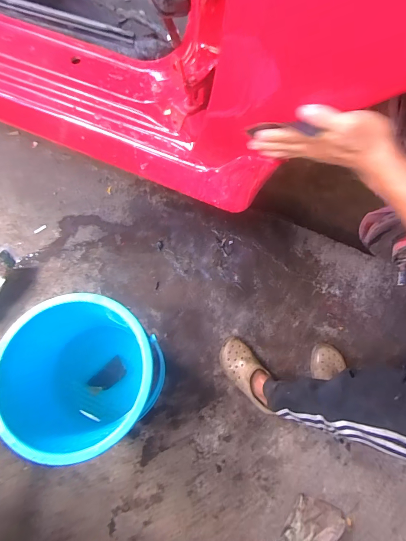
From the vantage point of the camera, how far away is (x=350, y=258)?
42.15 inches

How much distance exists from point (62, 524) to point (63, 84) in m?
1.030

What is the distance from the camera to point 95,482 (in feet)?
2.711

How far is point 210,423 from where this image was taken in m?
0.885

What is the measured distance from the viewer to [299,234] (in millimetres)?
1088

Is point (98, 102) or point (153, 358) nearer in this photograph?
point (98, 102)

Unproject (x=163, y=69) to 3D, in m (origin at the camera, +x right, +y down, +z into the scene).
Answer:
(-0.067, -0.341, 0.518)

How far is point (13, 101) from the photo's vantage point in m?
0.565

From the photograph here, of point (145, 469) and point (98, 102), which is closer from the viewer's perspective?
point (98, 102)

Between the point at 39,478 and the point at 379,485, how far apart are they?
0.933 meters

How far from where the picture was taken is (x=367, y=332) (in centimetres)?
97.7

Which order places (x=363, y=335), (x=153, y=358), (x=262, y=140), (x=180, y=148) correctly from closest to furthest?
(x=262, y=140), (x=180, y=148), (x=153, y=358), (x=363, y=335)

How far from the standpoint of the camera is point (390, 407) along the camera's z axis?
0.462 m

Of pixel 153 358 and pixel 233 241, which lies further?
pixel 233 241

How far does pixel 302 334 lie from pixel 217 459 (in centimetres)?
44.3

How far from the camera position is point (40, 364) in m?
0.785

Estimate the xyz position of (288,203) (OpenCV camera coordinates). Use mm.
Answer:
(338, -262, 1203)

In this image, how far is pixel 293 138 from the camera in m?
0.357

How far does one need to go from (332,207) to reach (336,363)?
2.009ft

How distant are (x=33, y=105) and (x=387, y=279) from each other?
1.110 m

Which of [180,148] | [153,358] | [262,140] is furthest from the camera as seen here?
[153,358]

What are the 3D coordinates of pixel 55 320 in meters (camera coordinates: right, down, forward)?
(-0.398, 0.135, 0.823)

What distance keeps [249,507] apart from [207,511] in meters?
0.112
